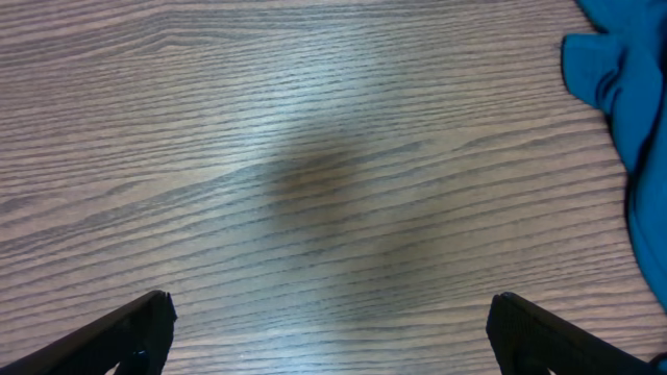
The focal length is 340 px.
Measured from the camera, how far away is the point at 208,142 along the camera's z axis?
0.220 metres

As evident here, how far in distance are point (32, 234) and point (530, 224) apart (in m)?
0.342

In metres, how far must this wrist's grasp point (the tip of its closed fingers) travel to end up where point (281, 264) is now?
0.145

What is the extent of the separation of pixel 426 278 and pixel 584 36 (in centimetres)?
18.6

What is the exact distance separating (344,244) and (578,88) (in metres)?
0.185

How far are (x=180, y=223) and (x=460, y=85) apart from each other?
207 mm

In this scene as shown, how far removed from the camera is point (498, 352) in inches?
3.55

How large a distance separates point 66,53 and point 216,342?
215 mm

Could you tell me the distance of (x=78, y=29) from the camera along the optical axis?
208mm

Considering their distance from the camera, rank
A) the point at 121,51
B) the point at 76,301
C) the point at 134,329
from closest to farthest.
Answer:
1. the point at 134,329
2. the point at 121,51
3. the point at 76,301

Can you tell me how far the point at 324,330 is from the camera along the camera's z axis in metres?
0.243

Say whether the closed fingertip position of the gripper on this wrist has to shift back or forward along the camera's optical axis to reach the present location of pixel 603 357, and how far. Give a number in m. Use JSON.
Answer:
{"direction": "back", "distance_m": 0.036}

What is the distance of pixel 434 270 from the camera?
0.239 m

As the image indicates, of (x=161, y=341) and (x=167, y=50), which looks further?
(x=167, y=50)

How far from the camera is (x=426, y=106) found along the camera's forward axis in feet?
0.725

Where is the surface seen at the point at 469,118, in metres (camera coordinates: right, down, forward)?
(0.092, -0.045, 0.223)

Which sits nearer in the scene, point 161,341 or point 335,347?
point 161,341

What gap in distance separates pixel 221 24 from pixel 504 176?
0.691ft

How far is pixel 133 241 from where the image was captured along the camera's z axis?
0.751 feet

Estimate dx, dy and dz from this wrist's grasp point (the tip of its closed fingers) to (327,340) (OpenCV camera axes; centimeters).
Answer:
(-0.2, 7.7, 15.0)

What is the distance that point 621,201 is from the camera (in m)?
0.235

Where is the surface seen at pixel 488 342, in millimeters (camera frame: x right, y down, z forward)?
(117, 116, 249)

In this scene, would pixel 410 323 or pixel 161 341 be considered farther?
pixel 410 323

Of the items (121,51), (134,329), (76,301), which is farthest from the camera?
(76,301)

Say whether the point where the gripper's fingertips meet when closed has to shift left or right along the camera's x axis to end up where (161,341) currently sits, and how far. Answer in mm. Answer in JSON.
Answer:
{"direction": "left", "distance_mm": 45}

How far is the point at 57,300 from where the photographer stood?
0.767 ft

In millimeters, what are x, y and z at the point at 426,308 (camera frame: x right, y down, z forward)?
(69, 89, 243)
